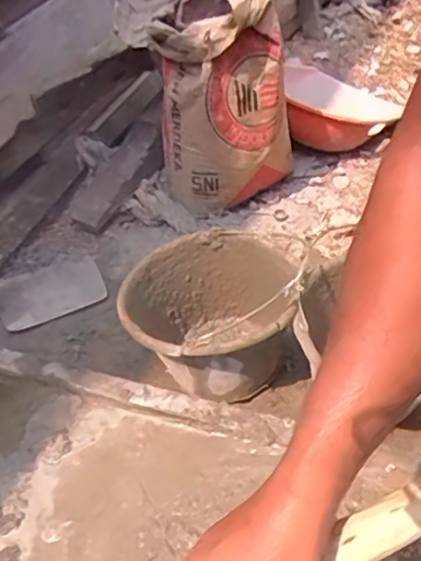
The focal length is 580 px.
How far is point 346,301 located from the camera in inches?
14.19

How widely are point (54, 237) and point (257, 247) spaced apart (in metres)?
0.628

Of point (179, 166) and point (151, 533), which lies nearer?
point (151, 533)

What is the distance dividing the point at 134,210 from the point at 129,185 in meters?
0.080

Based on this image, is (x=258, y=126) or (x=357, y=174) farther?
(x=357, y=174)

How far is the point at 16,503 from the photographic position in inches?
32.92

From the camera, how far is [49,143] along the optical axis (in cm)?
148.7

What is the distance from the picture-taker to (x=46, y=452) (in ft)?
2.935

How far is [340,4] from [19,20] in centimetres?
126.4

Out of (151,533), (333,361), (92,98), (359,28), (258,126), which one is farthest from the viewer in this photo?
(359,28)

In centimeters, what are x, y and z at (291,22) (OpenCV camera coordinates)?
(28.3, -86.8, 208.2)

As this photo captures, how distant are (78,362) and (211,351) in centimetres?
36.5

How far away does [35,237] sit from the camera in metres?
1.437

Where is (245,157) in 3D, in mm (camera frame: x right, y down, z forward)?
(84, -278, 1372)

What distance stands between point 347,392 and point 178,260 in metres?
0.764

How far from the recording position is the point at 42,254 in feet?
4.659

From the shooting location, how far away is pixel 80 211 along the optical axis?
1.489 m

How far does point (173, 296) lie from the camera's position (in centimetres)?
110.8

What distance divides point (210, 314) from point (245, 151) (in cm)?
42.4

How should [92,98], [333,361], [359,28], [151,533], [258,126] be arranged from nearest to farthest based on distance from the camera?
[333,361] < [151,533] < [258,126] < [92,98] < [359,28]

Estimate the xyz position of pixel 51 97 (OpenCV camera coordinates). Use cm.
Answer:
(-33.9, -38.7, 133.8)

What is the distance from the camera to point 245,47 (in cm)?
123.9

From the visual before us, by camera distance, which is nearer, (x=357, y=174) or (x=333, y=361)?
(x=333, y=361)
